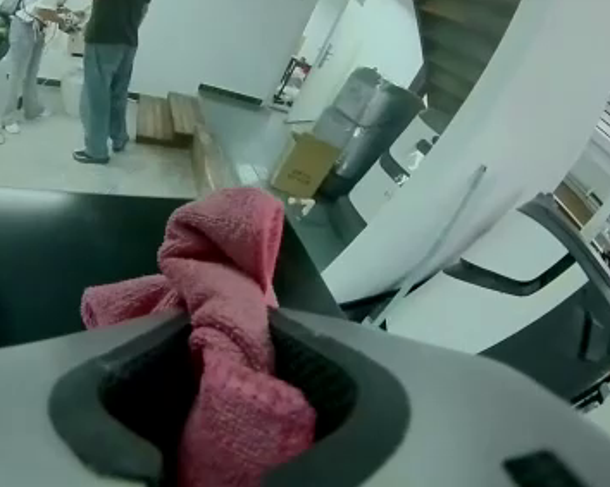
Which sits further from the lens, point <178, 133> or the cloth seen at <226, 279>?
Point <178, 133>
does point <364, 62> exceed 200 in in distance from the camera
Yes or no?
No
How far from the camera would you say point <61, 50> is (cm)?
135.0 cm
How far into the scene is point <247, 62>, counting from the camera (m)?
2.601 m
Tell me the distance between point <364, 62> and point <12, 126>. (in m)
4.110 m
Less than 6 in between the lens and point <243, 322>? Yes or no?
Yes
